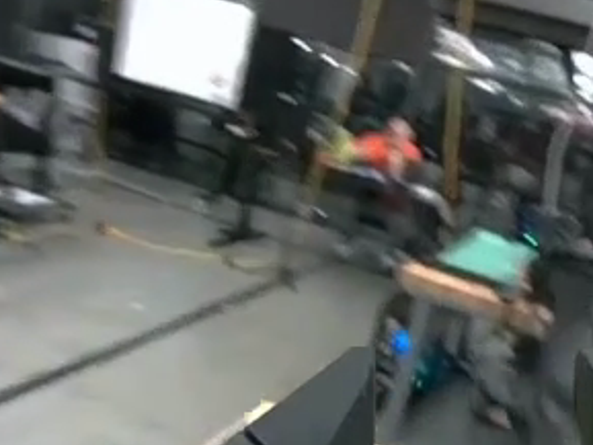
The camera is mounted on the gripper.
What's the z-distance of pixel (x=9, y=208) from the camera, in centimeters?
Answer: 395.5
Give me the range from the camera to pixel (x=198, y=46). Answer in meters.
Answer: 5.333
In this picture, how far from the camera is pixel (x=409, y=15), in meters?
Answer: 4.807
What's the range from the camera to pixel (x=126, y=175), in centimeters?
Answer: 567.0
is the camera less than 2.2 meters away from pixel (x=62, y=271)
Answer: no
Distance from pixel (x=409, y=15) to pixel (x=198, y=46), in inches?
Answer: 64.2
